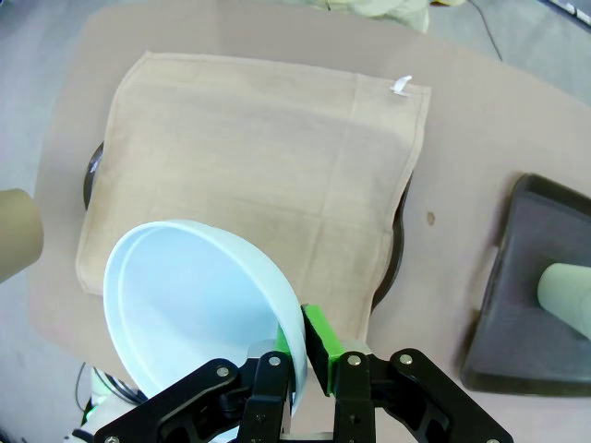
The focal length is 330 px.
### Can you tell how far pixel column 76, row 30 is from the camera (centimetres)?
131.5

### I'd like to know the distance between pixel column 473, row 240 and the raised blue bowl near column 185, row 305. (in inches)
13.7

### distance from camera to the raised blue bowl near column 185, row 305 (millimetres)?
168

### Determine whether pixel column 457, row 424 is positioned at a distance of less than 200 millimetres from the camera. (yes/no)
Yes.

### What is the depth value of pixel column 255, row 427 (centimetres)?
7.8

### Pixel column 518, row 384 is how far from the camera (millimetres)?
363

